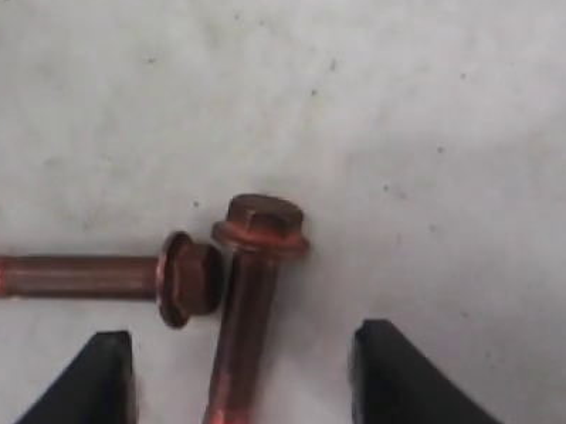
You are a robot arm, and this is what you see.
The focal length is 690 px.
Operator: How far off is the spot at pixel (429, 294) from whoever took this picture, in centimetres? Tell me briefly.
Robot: About 13.3cm.
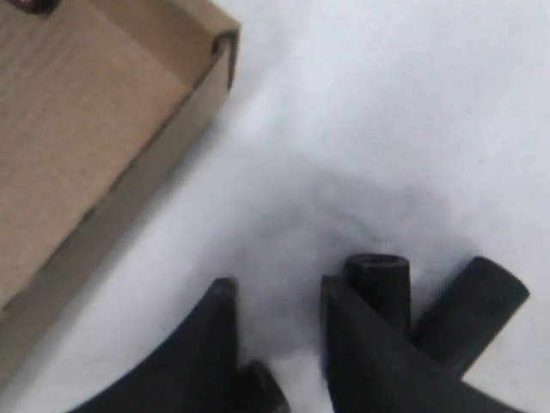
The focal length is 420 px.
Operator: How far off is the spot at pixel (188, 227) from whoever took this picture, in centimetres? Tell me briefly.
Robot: About 11.9cm.
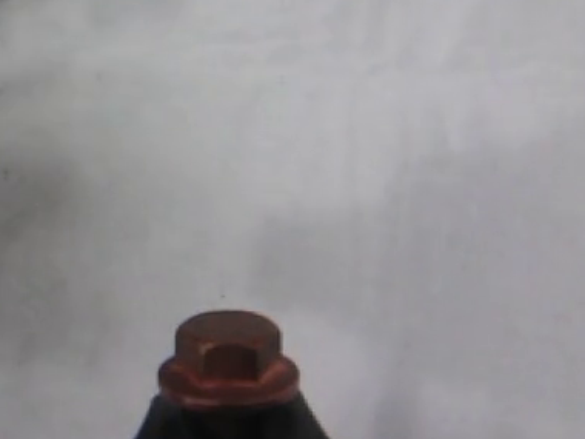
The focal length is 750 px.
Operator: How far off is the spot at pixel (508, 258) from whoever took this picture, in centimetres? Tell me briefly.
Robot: About 19.0cm.
